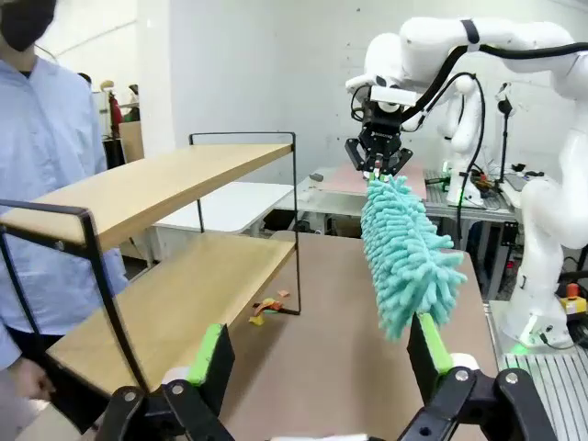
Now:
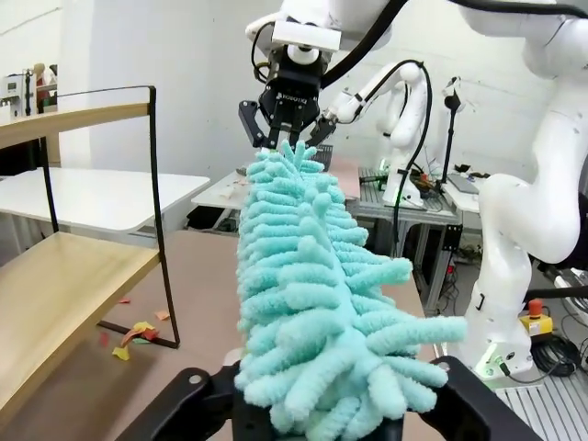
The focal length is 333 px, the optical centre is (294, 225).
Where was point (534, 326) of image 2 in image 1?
[571, 306]
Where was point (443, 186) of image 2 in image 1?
[500, 185]
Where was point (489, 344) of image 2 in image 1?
[530, 317]
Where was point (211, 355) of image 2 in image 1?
[328, 319]
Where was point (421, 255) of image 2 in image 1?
[483, 251]
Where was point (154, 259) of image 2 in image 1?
[293, 248]
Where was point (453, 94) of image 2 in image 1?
[505, 99]
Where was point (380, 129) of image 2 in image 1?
[441, 133]
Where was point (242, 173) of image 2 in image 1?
[315, 178]
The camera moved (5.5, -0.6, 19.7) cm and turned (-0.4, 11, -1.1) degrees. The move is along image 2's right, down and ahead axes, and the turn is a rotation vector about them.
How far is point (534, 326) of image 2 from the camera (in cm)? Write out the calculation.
Match in image 1: (571, 306)
Lens distortion: too large to triangulate
Depth by eye ≈ 62.5 cm
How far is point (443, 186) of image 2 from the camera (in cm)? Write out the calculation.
Match in image 1: (500, 185)
Lens distortion: too large to triangulate
Depth by eye ≈ 192.2 cm
